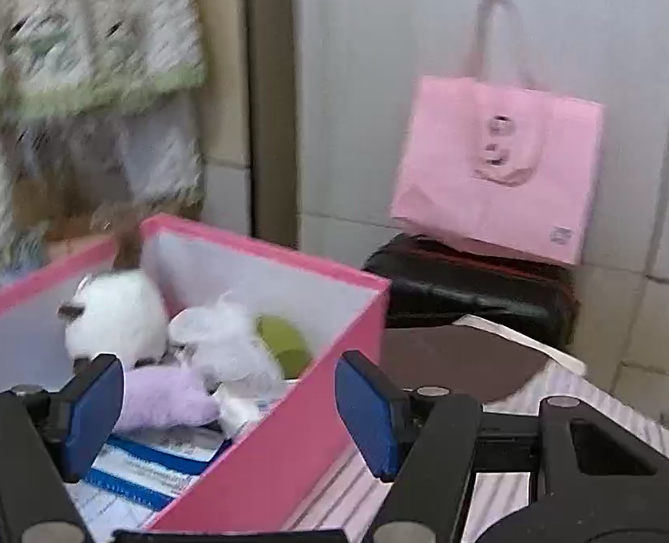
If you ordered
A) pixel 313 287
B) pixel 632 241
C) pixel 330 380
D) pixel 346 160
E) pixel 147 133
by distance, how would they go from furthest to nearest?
pixel 147 133 > pixel 346 160 > pixel 632 241 > pixel 313 287 > pixel 330 380

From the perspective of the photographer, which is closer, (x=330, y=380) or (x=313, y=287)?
(x=330, y=380)

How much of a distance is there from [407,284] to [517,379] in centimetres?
41.1

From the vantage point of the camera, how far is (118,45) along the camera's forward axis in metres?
1.058

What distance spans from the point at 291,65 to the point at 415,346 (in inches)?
30.42

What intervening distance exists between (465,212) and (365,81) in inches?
12.44

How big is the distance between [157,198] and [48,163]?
45.8 centimetres

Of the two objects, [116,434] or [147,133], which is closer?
[116,434]

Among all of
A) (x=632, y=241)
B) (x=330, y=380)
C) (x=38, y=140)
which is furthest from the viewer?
(x=38, y=140)

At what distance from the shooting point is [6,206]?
3.351 feet

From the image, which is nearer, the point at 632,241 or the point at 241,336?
the point at 241,336

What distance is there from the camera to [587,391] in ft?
1.692

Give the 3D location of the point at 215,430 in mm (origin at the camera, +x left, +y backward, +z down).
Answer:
(76, -380, 107)

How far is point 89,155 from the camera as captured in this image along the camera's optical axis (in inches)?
57.80

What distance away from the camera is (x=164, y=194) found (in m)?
1.338

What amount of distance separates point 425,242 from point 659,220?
435 millimetres

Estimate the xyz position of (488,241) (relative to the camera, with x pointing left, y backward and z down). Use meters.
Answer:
(-0.242, -0.907, -0.044)

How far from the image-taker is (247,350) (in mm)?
373

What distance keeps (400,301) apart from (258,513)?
669 millimetres

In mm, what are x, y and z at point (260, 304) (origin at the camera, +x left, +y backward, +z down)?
(55, -443, 25)

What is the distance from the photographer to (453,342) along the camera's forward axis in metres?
0.587

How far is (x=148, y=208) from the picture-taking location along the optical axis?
50.63 inches

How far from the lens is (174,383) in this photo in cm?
35.3
